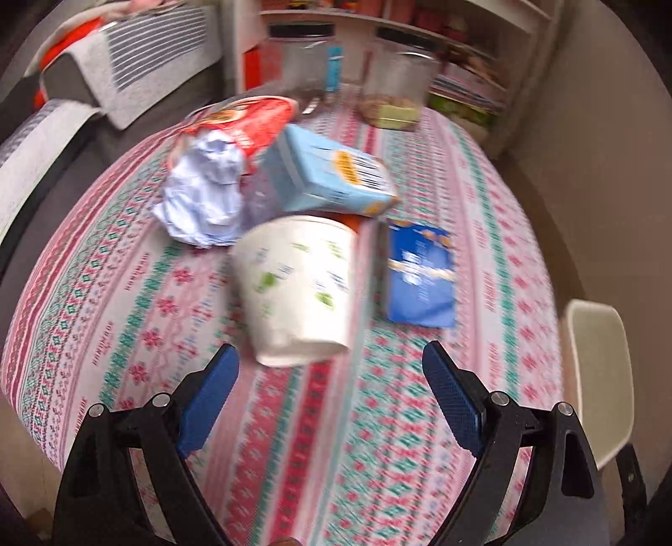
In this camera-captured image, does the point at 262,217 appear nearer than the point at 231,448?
No

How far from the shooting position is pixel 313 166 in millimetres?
138

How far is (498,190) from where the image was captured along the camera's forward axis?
0.299 m

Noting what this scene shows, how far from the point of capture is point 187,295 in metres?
0.177

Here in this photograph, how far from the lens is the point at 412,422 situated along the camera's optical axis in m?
0.148

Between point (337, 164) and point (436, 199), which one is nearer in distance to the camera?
point (337, 164)

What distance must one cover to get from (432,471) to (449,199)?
27.1cm

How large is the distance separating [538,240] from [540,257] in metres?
0.612

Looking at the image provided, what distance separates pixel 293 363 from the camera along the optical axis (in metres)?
0.157

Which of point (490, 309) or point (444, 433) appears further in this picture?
point (490, 309)

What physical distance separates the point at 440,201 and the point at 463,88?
2.482 feet

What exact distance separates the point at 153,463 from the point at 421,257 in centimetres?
20.3

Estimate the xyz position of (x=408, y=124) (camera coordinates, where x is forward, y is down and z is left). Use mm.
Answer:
(339, -241, -121)

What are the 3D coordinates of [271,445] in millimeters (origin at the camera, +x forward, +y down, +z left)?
(133, 104, 37)

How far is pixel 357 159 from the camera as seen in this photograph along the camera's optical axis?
0.182m

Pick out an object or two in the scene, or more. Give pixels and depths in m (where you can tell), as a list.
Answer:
- striped sofa (139, 63)
- red packet (248, 122): 0.179 m
- patterned tablecloth (126, 294): 0.168 m
- crumpled white paper (202, 198): 0.164 m
- white paper cup (296, 290): 0.132 m
- light blue carton (332, 172): 0.151 m

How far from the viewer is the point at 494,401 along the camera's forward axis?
6.4 cm

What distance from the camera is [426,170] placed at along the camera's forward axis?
11.55 inches
